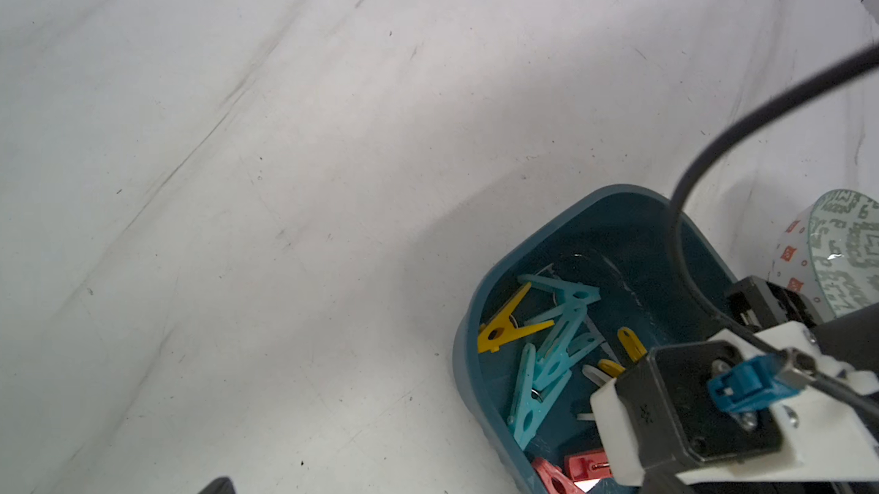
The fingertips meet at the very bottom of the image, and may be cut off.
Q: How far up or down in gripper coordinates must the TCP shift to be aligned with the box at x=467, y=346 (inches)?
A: 1.1 inches down
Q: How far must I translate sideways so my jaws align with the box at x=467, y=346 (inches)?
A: 0.7 inches to the right
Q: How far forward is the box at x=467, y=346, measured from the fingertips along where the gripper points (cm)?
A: about 8.3 centimetres
